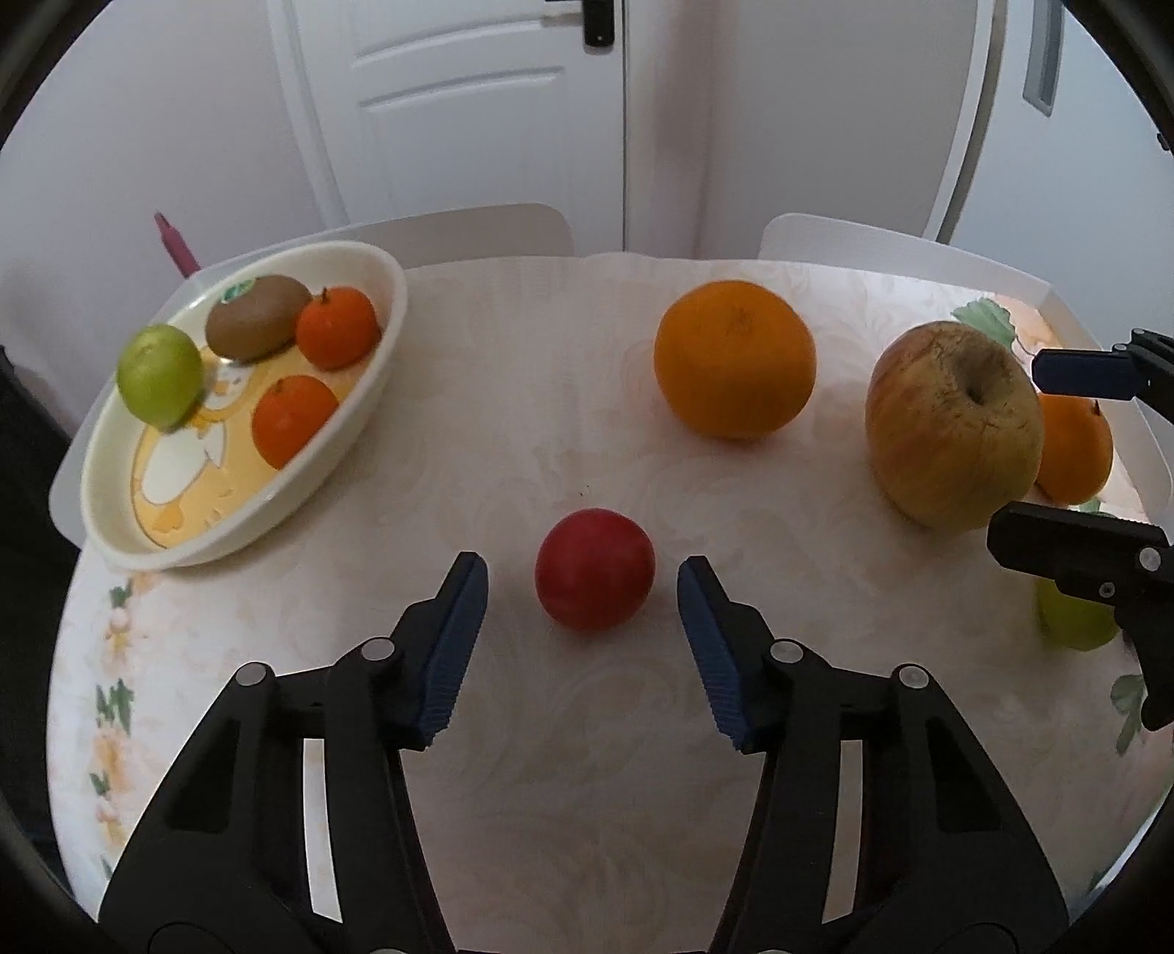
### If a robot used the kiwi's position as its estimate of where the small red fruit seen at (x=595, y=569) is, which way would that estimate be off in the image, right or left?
left

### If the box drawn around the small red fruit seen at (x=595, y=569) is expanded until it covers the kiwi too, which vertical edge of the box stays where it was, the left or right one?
right

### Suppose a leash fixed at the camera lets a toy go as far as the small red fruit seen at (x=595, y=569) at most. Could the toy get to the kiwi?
no

